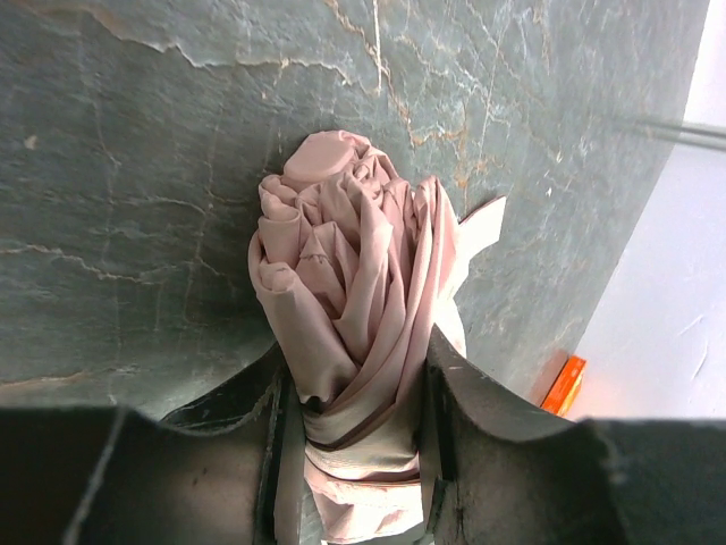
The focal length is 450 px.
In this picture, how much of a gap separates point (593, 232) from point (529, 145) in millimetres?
277

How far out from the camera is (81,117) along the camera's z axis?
8.3 centimetres

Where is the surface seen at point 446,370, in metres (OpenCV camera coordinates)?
(0.017, 0.021, 0.098)

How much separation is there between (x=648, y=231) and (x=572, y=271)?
1.303 ft

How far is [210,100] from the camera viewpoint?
100 mm

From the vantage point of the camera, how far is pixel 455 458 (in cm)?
7.5

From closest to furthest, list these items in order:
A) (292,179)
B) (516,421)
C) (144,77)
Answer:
(516,421) → (144,77) → (292,179)

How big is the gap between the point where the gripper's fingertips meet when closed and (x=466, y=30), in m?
0.12

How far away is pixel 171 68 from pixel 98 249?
0.134 ft

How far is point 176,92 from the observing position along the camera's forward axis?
9.4 centimetres

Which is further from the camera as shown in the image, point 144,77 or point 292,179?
point 292,179

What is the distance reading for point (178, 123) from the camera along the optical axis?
9.7cm

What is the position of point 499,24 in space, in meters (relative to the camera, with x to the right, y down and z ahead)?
(0.053, -0.103, 0.181)

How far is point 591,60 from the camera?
10.96 inches

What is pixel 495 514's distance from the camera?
59 mm

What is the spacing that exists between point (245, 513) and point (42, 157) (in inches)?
2.83

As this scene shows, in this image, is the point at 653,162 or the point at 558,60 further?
the point at 653,162

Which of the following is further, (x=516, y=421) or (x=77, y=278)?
(x=77, y=278)

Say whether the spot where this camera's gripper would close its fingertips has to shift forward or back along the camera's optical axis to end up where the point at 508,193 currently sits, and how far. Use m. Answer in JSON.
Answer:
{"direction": "forward", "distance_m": 0.107}

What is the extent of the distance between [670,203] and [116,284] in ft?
2.90

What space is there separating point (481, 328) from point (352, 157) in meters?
0.21

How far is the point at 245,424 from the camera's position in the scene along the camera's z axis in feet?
0.22

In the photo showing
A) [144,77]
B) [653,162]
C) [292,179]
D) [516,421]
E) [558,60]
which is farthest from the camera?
[653,162]

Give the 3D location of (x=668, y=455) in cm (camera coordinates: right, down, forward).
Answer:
(2.1, 1.3, 3.1)

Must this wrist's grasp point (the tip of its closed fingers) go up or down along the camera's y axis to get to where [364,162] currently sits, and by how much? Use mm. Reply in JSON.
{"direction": "up", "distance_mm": 51}

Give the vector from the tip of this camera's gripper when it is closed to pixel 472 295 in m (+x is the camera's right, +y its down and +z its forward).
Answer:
(0.065, -0.006, 0.122)

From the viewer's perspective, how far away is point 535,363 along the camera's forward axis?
1.660 feet
